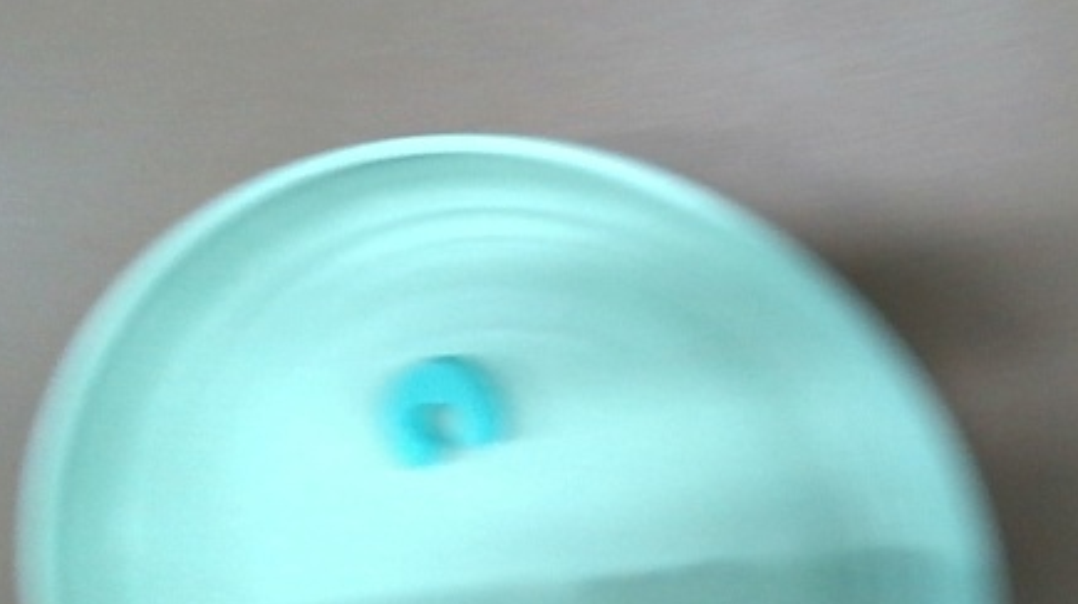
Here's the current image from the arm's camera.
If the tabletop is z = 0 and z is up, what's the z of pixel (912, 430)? 0.02 m
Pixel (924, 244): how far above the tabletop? 0.00 m
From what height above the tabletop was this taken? 0.19 m
